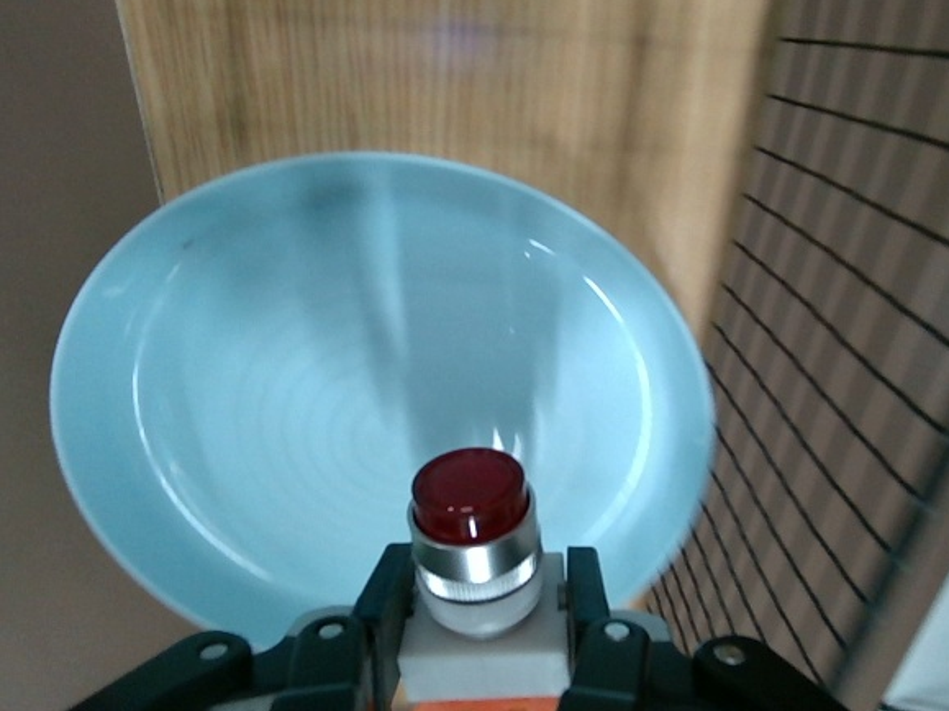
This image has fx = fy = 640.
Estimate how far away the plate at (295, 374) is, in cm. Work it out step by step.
Physical span ≈ 17.6 cm
Edge pixels: (53, 430), (699, 352)
Apparent span = √((699 - 53)² + (430 - 352)²) = 651 px
Depth = focal length × physical span / apparent span = 640 × 17.6 / 651 = 17.3 cm
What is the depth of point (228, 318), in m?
0.18
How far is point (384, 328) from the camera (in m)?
0.19
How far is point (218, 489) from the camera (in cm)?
20.7
